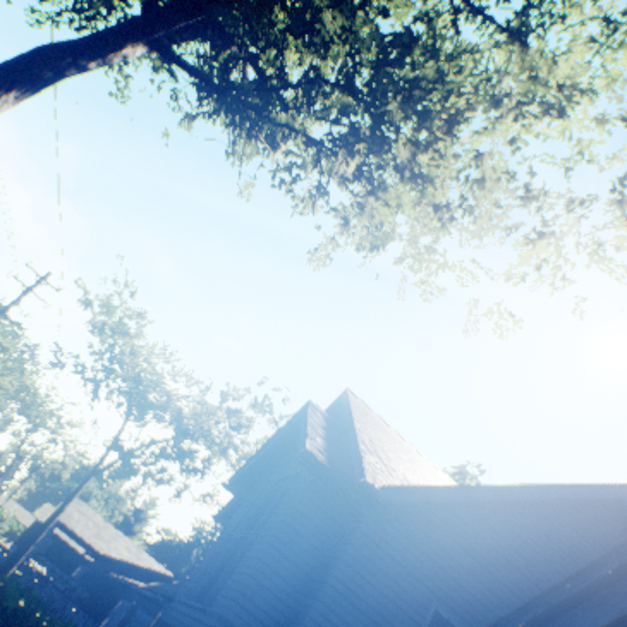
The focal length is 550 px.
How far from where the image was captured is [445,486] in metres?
10.8

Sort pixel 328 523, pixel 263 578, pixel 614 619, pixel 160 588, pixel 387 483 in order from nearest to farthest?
pixel 614 619 → pixel 263 578 → pixel 328 523 → pixel 387 483 → pixel 160 588

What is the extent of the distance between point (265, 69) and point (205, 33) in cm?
443

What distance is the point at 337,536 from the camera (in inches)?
413

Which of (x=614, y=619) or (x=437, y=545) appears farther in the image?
(x=437, y=545)

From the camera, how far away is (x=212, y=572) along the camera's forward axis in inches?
457

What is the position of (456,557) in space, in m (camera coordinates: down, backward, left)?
(5.01, -10.83, -2.89)

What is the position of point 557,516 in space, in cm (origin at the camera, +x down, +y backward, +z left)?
(469, -1234, -555)

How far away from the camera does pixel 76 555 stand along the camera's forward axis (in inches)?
2314

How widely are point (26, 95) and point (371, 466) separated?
887cm

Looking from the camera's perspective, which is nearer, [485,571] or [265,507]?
[485,571]

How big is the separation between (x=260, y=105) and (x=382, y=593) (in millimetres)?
10751

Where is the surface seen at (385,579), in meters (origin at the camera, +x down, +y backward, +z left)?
(5.09, -10.01, -1.37)

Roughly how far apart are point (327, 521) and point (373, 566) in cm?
121

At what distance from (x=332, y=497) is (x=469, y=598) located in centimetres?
342

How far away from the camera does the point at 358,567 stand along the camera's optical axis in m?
9.87

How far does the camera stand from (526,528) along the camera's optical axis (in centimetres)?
1184

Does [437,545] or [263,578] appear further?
[437,545]

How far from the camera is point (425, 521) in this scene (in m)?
10.8

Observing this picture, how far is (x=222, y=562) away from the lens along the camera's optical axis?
13.0m

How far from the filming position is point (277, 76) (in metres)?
13.3

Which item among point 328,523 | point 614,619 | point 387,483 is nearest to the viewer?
point 614,619

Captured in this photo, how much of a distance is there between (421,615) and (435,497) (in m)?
2.24
